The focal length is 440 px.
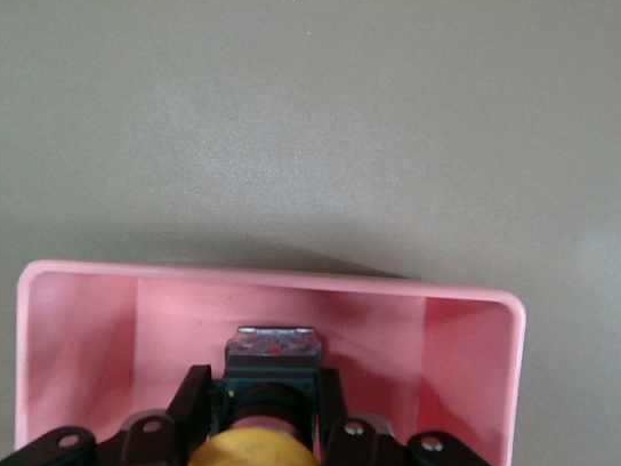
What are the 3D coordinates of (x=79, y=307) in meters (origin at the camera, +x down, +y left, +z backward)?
(0.025, 0.078, -0.146)

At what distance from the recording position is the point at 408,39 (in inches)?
7.51

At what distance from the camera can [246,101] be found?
0.191m

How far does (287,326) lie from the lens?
0.638 feet

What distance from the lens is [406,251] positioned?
0.196m

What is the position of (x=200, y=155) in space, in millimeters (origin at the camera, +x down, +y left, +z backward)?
(-34, 48, -192)

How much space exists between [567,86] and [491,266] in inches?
3.33

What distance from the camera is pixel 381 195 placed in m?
0.194

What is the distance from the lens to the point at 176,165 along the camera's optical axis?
19.2 centimetres

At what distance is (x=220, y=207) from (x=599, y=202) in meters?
0.166

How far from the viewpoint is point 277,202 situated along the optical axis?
0.634ft

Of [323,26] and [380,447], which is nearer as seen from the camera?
[380,447]

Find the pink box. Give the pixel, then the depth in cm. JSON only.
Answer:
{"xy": [271, 279], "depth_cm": 13.4}

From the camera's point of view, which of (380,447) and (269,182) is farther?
(269,182)

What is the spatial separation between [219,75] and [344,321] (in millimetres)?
120

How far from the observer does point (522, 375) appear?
199mm

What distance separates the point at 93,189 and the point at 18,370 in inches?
3.58
